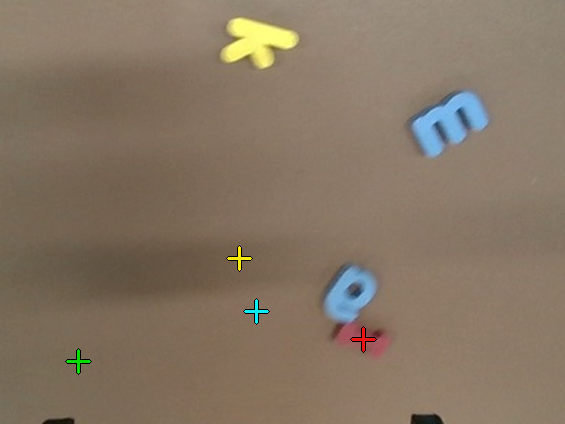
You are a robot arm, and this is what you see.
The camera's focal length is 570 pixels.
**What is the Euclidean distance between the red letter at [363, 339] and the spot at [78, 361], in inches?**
6.9 inches

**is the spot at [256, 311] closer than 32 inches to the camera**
yes

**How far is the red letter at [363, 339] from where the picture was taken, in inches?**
13.7 inches

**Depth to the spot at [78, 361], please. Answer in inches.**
13.7 inches

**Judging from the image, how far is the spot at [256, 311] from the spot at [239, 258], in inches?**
1.4 inches

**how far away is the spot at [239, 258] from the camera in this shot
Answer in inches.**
13.0 inches

